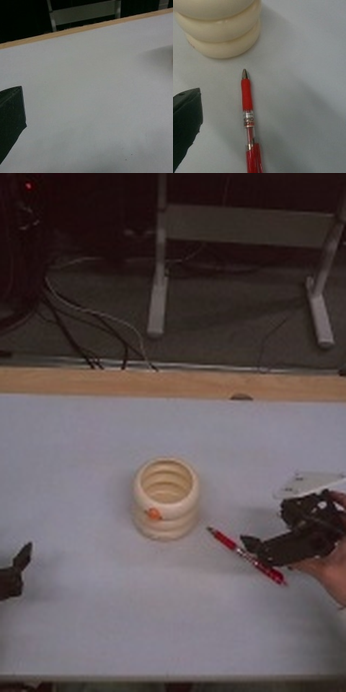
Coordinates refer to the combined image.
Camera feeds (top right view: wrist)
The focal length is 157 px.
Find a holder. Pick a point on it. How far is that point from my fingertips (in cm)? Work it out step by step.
Where the fingertips would meet: at (270, 95), depth ≈ 11.2 cm
Holder: at (217, 25), depth ≈ 15.7 cm
Ahead = object depth - fingertip depth = 15.7 - 11.2 = 4.5 cm
Right of the fingertips ≈ -5.0 cm
Down from the fingertips ≈ -6.8 cm
Distance = √(ahead² + right² + down²) = √(4.5² + (-5.0)² + (-6.8)²) = 9.6 cm
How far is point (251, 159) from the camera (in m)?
0.156
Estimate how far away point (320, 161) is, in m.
0.163
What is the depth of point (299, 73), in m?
0.207
